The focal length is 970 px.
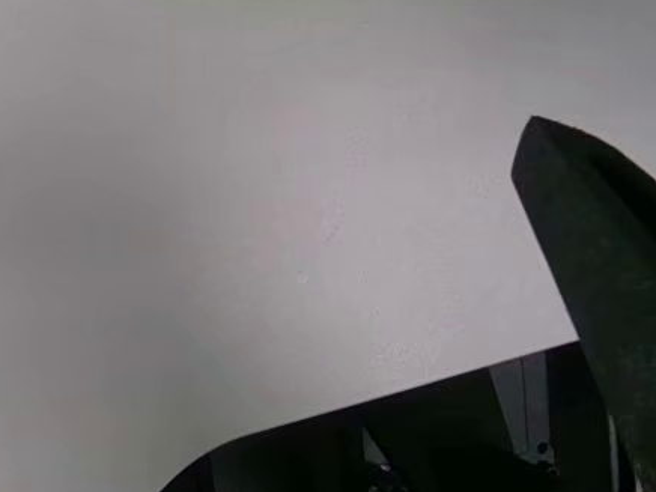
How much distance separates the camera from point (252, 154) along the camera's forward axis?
295mm

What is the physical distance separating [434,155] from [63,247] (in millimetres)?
126

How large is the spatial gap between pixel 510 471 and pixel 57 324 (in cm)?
22.8

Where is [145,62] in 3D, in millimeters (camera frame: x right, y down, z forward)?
(-51, -52, 271)

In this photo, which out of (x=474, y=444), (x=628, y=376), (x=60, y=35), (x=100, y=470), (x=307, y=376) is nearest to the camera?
(x=628, y=376)

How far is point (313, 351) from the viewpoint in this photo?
0.322 metres

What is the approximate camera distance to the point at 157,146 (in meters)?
0.278

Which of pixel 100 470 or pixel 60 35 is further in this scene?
pixel 100 470

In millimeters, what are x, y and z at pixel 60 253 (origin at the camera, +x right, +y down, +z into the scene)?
(-76, 3, 270)

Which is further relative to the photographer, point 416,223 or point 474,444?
point 474,444

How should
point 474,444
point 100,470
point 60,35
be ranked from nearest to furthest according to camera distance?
point 60,35
point 100,470
point 474,444

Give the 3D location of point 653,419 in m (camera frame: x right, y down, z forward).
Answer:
(0.030, 0.017, 0.107)

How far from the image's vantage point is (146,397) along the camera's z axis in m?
0.294

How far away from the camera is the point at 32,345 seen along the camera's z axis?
271 mm

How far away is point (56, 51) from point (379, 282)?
0.431 feet

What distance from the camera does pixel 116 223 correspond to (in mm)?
277

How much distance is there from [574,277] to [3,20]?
180 millimetres

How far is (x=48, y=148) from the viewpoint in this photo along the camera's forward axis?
26.1 centimetres

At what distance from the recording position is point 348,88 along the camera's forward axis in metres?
0.308

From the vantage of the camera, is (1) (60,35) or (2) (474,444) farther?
(2) (474,444)

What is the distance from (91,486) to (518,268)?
162 mm

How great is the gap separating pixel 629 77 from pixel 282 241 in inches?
5.51

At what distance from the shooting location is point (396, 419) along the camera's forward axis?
443mm
